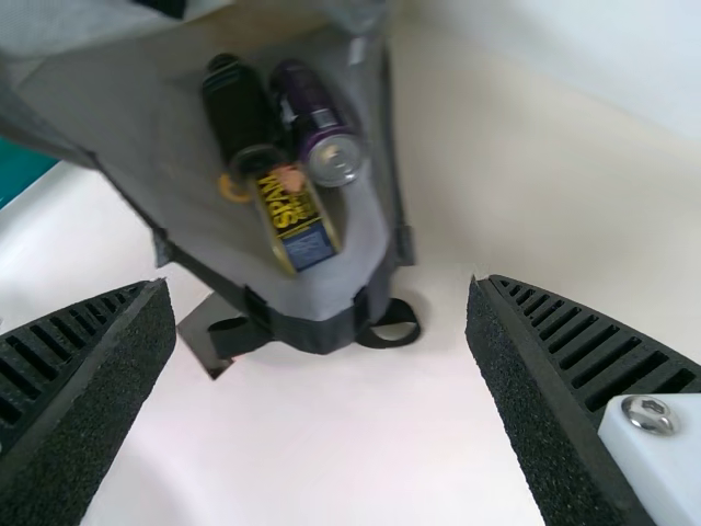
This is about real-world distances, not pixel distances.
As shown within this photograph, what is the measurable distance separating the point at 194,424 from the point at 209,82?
0.332 meters

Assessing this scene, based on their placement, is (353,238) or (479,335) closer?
(479,335)

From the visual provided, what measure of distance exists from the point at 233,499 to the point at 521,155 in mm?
383

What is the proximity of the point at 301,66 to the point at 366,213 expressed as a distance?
0.576 feet

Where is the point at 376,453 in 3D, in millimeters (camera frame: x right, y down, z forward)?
(19, 142, 319)

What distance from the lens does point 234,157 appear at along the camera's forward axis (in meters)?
0.396

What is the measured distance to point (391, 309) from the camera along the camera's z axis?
35.7cm

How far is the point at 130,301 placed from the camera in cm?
10.0

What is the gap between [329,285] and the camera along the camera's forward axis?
38.4cm

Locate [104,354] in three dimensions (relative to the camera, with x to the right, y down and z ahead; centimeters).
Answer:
(-4.8, 1.8, 8.2)

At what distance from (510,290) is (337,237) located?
0.306 m

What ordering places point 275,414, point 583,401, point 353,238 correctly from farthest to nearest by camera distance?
point 353,238
point 275,414
point 583,401

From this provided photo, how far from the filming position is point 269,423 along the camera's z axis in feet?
1.131

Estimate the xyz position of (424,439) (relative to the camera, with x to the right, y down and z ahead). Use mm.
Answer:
(54, 131, 316)

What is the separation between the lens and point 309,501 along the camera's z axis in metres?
0.315

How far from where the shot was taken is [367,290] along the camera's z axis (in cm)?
32.6

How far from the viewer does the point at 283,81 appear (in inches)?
16.98

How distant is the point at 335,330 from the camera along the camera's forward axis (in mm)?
345

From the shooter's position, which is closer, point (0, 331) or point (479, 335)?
point (479, 335)

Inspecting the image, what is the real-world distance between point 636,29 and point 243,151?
0.342 meters

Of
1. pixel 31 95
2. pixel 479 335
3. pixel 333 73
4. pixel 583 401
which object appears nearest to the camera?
pixel 583 401

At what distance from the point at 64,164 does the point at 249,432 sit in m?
0.427

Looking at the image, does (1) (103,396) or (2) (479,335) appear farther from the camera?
(2) (479,335)
